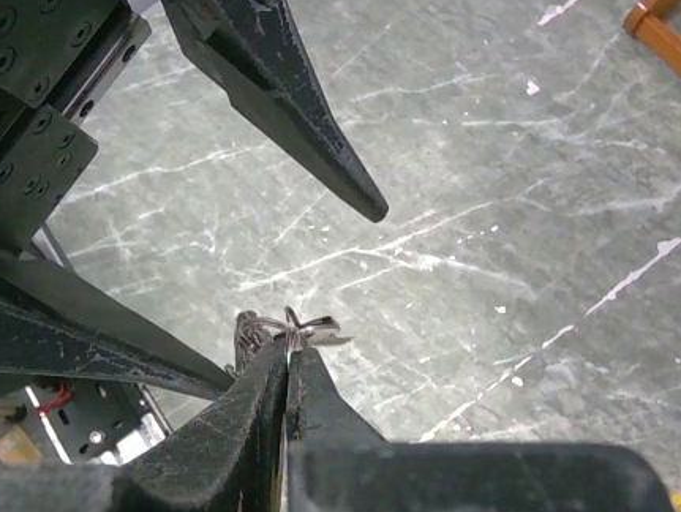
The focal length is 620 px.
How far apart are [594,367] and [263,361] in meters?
0.427

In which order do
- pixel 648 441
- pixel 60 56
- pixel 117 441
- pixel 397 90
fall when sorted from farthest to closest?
pixel 397 90, pixel 117 441, pixel 648 441, pixel 60 56

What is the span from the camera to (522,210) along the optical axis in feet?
1.759

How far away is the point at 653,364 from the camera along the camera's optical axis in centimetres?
48.7

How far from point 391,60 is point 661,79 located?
0.236m

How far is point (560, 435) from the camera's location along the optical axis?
18.96 inches

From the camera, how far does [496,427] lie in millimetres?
489

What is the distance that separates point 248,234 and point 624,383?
1.102ft

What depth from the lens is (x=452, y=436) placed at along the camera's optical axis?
1.612 ft

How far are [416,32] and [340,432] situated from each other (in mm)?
566

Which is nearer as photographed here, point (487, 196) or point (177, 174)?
point (487, 196)

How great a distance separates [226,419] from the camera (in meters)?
0.096

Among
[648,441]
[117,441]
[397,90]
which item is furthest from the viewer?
[397,90]

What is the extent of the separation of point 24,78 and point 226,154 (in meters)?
0.470

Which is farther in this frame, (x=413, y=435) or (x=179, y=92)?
(x=179, y=92)

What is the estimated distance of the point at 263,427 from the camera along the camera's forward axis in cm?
9.6

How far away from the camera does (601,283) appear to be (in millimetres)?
510

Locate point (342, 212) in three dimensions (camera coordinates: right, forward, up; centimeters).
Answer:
(0.1, 55.7, 3.8)

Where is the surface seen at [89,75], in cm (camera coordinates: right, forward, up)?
(-6.9, 16.8, 4.9)

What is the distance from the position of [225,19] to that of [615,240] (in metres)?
0.461

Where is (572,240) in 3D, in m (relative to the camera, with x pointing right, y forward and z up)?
(0.192, 0.523, 0.012)

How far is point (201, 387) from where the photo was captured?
17.1 cm

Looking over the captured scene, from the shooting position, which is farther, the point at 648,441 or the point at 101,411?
the point at 101,411
